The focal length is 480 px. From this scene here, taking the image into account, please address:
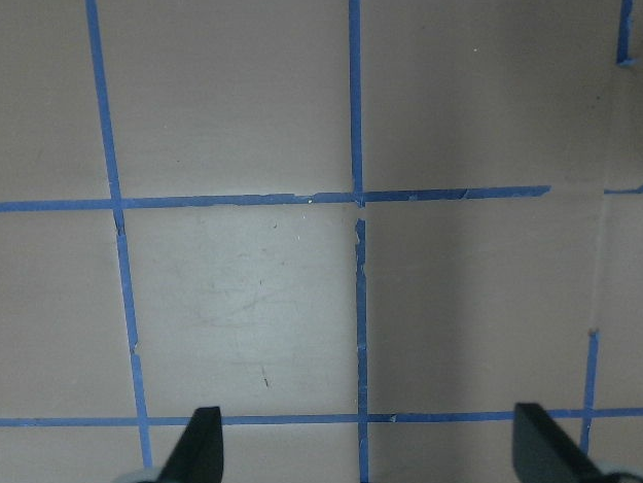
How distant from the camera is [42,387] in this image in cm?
51.9

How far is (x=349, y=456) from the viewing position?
20.69 inches

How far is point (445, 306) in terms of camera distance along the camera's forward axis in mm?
487

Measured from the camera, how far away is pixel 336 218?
1.544 ft

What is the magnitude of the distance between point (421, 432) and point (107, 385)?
0.34 meters

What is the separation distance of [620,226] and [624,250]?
2.6 cm

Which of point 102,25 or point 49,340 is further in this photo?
point 49,340

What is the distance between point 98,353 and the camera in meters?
0.51

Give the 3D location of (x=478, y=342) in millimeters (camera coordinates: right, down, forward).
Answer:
(164, 105, 494)

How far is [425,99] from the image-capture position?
17.53 inches

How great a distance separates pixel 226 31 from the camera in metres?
0.44

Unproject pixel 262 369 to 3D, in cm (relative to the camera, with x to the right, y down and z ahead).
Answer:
(-6.2, 13.5, 50.6)

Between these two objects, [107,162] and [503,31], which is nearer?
[503,31]

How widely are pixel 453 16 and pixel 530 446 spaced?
399mm

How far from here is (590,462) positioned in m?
0.11

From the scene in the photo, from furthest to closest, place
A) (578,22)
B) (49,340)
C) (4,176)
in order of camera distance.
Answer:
1. (49,340)
2. (4,176)
3. (578,22)

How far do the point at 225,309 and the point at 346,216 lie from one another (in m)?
0.16

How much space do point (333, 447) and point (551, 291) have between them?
0.934ft

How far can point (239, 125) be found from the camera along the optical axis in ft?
1.49

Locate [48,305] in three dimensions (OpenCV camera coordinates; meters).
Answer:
(-0.284, 0.066, 0.499)

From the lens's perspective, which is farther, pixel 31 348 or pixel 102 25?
pixel 31 348

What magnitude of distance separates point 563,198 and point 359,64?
0.768 ft

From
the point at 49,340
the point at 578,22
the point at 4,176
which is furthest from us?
the point at 49,340
